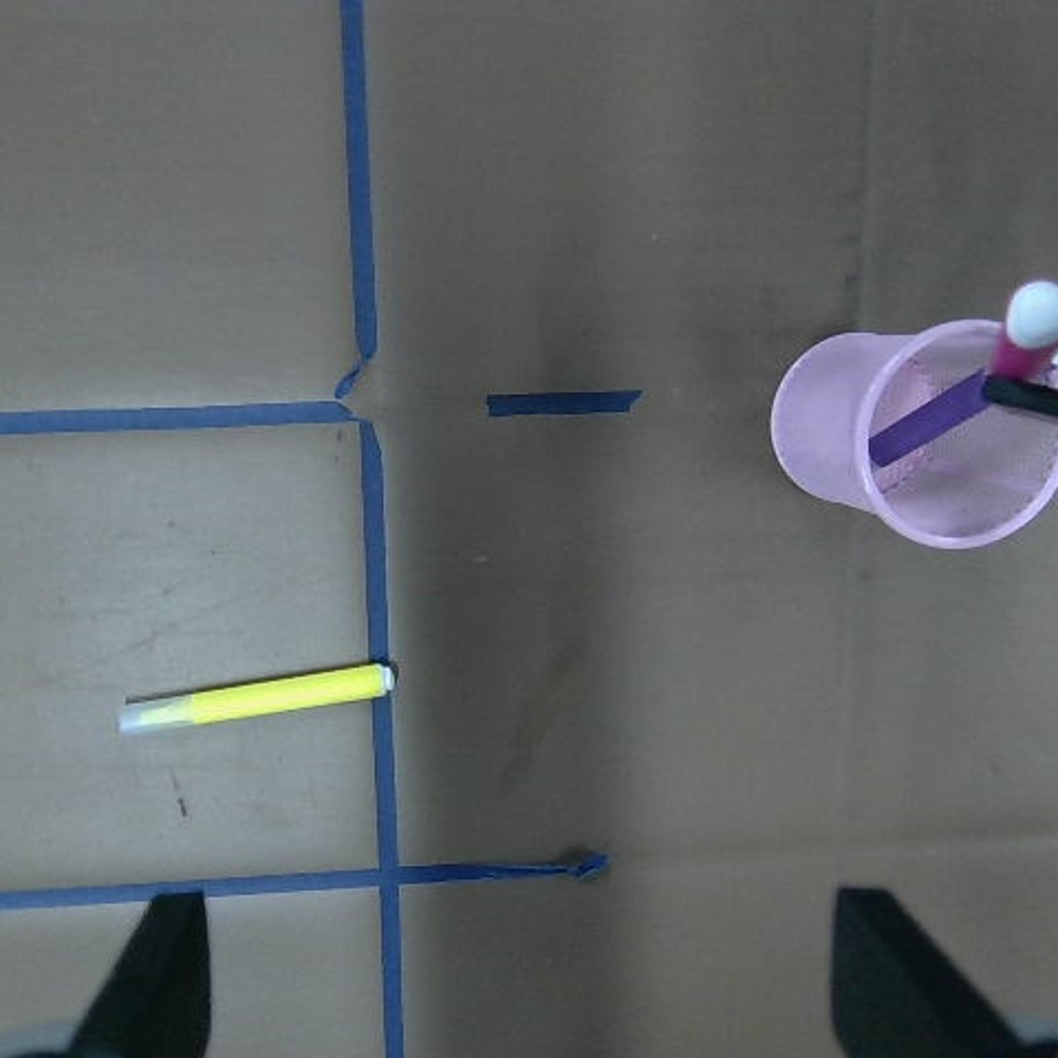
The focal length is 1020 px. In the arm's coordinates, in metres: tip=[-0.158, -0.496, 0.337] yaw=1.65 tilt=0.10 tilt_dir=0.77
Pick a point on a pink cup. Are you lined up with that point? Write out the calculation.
Pink cup: at (986, 474)
Where the gripper would land: (428, 527)
Gap right in the image ~ 0.242 m
Gap up in the image ~ 0.029 m
Image right, in the arm's axes = (cos(yaw), sin(yaw)) = (cos(1.65), sin(1.65)) = (-0.079, 0.997)
Image up, in the arm's axes = (-sin(yaw), cos(yaw)) = (-0.997, -0.079)
Move = gap right * image right + gap up * image up = 0.242 * (-0.079, 0.997) + 0.029 * (-0.997, -0.079) = (-0.048, 0.239) m
Goal = tip + move = (-0.158, -0.496) + (-0.048, 0.239) = (-0.206, -0.257) m
Distance to move = sqrt((-0.048)**2 + 0.239**2) = 0.244 m
Lined up (within 0.02 m)? 0.244 >= 0.02, so no
